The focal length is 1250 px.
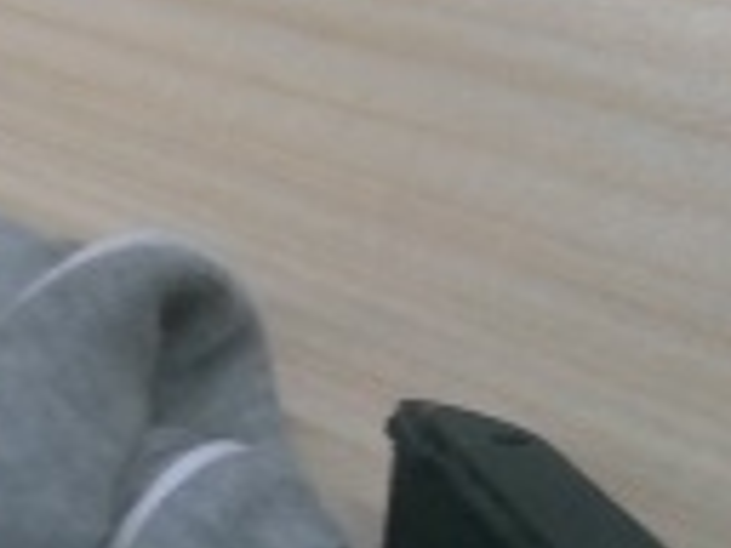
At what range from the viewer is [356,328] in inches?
5.28

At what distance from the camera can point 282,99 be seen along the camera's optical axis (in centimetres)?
15.1

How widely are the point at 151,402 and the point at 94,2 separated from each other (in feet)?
0.248

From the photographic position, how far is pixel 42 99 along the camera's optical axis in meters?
0.153

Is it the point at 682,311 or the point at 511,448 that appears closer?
the point at 511,448

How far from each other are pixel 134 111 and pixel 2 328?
5.6cm

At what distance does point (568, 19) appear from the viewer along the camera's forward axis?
0.510ft

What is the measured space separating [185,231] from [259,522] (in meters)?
0.058

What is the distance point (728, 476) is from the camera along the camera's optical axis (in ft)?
0.407

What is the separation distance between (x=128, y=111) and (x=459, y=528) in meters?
0.084

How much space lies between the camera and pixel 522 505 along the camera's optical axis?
0.083 meters

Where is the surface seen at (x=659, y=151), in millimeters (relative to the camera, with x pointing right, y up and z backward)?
(29, 12, -145)

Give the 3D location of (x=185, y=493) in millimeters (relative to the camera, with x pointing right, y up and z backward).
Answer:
(-13, -16, -91)

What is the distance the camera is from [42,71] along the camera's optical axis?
0.512 feet

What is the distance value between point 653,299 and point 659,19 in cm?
3.7

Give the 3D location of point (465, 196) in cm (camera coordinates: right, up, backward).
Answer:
(1.0, 0.8, -14.3)

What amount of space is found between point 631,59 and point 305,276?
0.044 m

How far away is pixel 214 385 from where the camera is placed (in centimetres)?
10.8

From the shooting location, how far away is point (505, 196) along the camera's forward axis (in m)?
0.142
